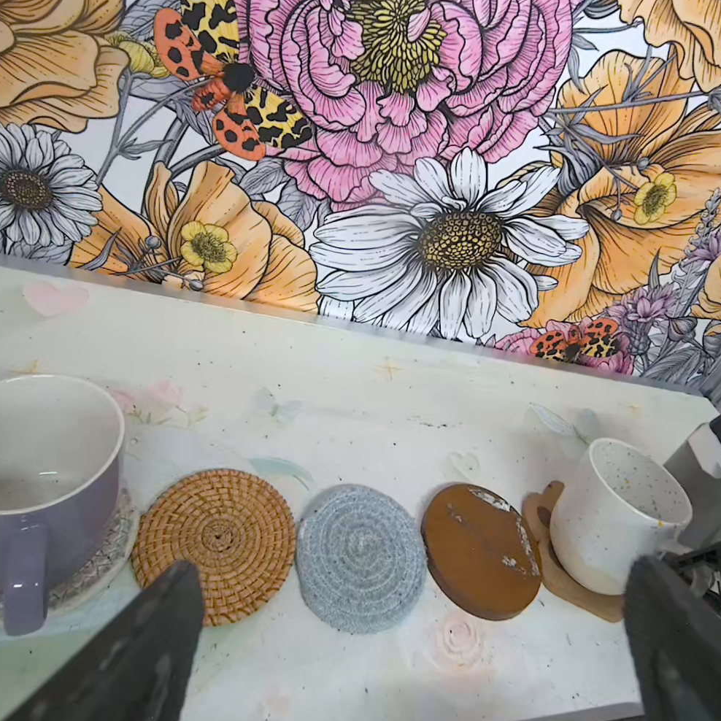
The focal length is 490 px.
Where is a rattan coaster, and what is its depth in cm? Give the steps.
Location: (217, 521)
Edges: (153, 502), (283, 582)
Span in the image = sqrt((283 - 153)^2 + (582 - 502)^2) = 153 px
Actual span ≈ 10.7 cm
Distance from the camera = focal length * actual span / span in the image = 490 * 10.7 / 153 = 34.3 cm
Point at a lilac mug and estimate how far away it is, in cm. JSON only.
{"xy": [18, 460], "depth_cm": 31.1}
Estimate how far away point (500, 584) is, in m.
0.399
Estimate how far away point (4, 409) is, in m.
0.286
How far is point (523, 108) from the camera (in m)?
0.528
